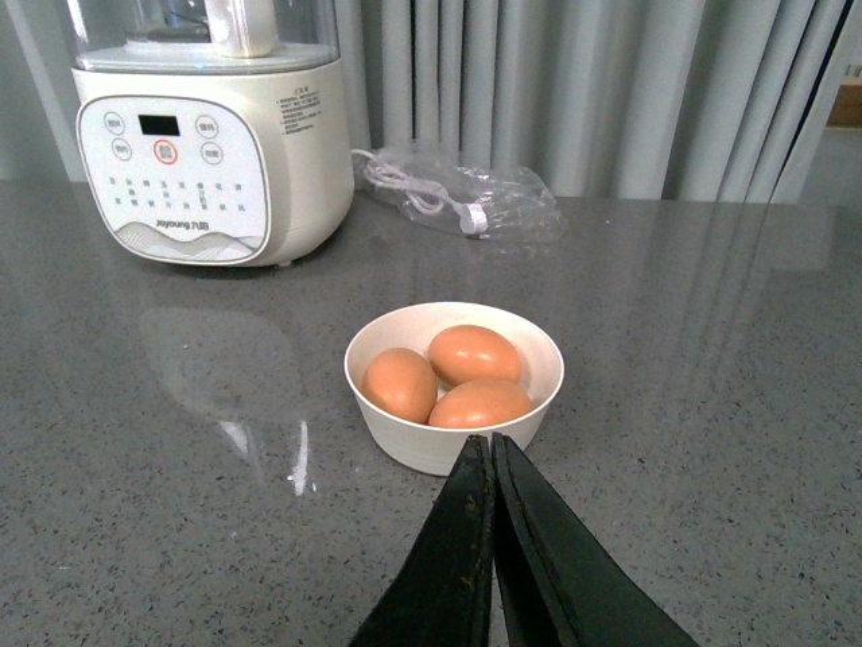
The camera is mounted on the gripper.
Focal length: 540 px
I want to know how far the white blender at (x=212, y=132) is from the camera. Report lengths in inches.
Close to 15.3 in.
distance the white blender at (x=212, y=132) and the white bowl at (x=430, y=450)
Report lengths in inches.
11.4 in or so.
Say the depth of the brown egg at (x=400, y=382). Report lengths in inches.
It's roughly 11.2 in from the lens.
